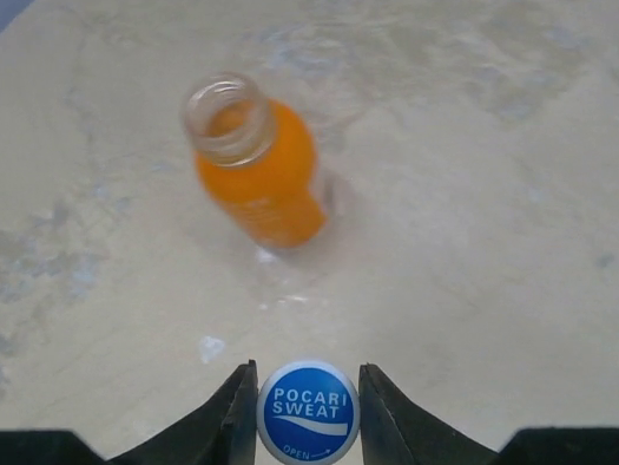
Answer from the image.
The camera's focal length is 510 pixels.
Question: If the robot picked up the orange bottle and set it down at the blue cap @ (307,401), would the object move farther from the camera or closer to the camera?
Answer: closer

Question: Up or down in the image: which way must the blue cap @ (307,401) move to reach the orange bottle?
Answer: up

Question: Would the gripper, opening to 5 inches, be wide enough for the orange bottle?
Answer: Yes.

